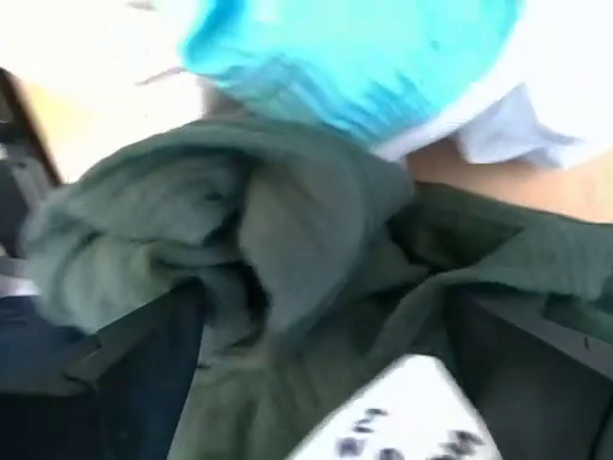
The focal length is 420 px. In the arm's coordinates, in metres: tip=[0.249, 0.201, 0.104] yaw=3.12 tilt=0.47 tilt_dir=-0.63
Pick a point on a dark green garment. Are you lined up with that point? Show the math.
Dark green garment: at (305, 230)
Spot straight below the gripper: (333, 302)
Error right in the picture ~ -0.004 m
Error up in the picture ~ 0.020 m
Picture right, in the arm's axes = (cos(yaw), sin(yaw)) = (cos(3.12), sin(3.12)) = (-1.000, 0.022)
Picture up, in the arm's axes = (-sin(yaw), cos(yaw)) = (-0.022, -1.000)
Move = error right * picture right + error up * picture up = -0.004 * (-1.000, 0.022) + 0.020 * (-0.022, -1.000) = (0.004, -0.020) m
Target = tip + move = (0.249, 0.201) + (0.004, -0.020) = (0.253, 0.181) m
Length of the move = sqrt(0.004**2 + (-0.020)**2) = 0.02040 m
Lined up (within 0.02 m)? 0.02040 >= 0.02, so no
